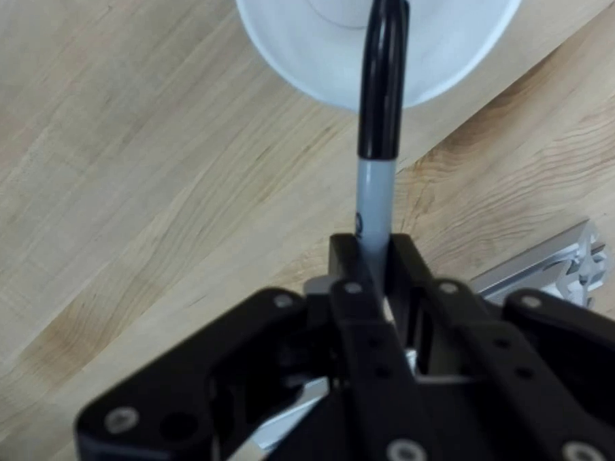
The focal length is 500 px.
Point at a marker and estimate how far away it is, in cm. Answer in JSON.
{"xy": [380, 108], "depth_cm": 14.7}
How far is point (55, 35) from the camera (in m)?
0.273
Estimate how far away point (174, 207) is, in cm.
31.9
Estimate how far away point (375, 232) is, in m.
0.160
